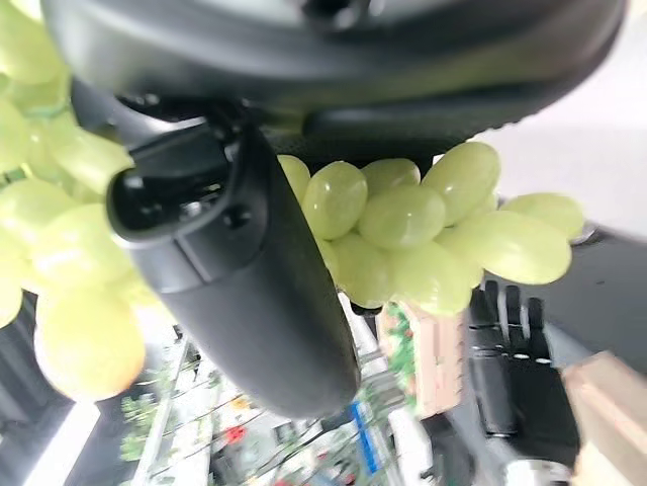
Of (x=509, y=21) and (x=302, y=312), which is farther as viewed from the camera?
(x=302, y=312)

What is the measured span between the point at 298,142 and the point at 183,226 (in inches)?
1.61

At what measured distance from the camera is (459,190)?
0.10 metres

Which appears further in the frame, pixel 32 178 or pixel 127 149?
pixel 32 178

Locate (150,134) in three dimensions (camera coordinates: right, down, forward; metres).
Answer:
(-0.028, -0.019, 0.050)

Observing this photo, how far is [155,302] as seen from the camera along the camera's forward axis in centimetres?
9.5

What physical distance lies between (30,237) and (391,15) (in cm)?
10.4

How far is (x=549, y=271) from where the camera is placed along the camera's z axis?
87 mm

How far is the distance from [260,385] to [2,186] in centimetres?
8.8

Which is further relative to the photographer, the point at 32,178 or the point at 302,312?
the point at 32,178

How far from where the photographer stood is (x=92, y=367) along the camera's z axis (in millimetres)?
83

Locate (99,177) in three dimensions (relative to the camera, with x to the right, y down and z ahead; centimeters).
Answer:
(-6.5, -2.1, 8.9)

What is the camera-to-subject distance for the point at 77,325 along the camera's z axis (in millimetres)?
82

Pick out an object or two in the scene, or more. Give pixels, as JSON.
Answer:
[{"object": "grapes", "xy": [425, 228]}]

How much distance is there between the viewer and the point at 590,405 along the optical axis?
38.0 centimetres

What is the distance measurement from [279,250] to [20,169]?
0.08 m

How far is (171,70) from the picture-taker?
0.04 metres

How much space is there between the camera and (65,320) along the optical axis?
8.1 cm
